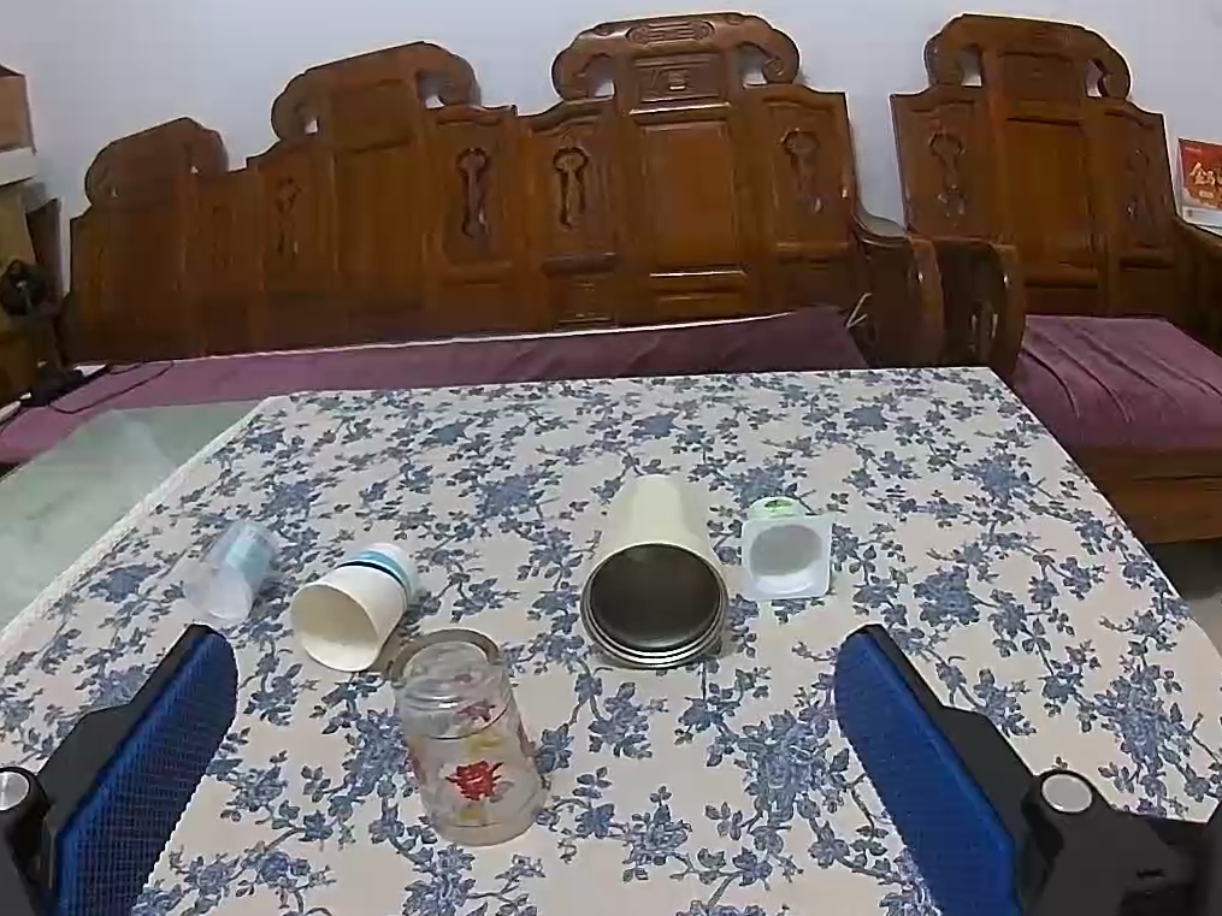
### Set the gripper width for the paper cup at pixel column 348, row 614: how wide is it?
About 6.0 centimeters

